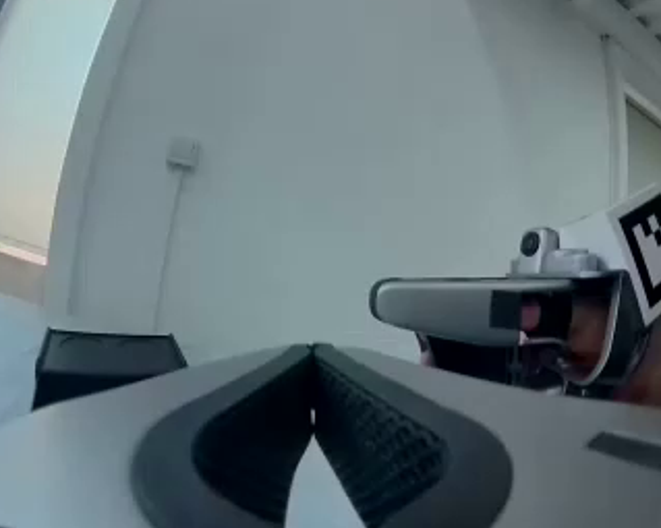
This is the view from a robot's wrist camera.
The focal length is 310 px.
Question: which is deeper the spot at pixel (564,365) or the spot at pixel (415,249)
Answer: Seen from the camera, of the spot at pixel (564,365) and the spot at pixel (415,249) the further one is the spot at pixel (415,249).

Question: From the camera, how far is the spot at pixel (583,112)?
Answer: In this image, the depth of the spot at pixel (583,112) is roughly 1.178 m.

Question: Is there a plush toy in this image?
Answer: no

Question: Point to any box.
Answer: (106,361)

